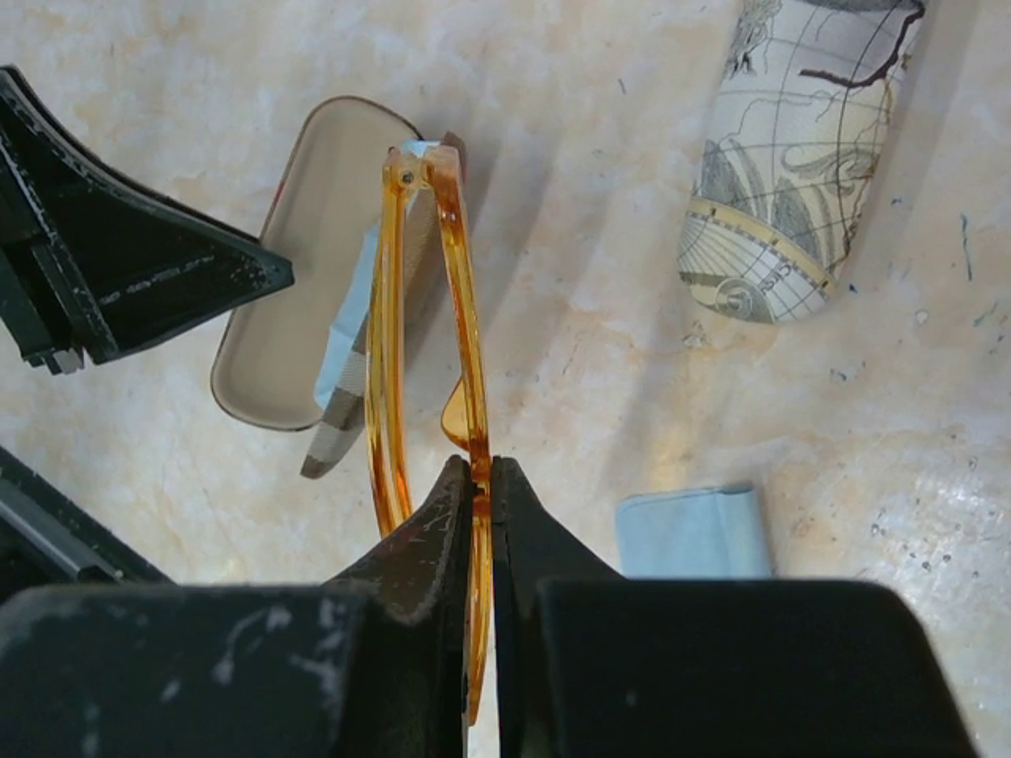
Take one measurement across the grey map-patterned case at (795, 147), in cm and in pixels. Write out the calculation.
Actual span: about 5.8 cm
Endpoints: (712, 122), (873, 172)
Span in pixels = sqrt((873 - 712)^2 + (172 - 122)^2) = 169 px
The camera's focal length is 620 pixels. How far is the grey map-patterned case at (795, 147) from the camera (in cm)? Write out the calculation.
Depth = focal length * actual span / span in pixels = 620 * 5.8 / 169 = 21.3 cm
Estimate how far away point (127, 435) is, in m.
0.425
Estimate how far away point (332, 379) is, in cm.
29.3
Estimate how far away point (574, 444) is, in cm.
29.0
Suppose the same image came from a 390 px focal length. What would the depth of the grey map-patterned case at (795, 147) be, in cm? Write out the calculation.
Depth = focal length * actual span / span in pixels = 390 * 5.8 / 169 = 13.4 cm
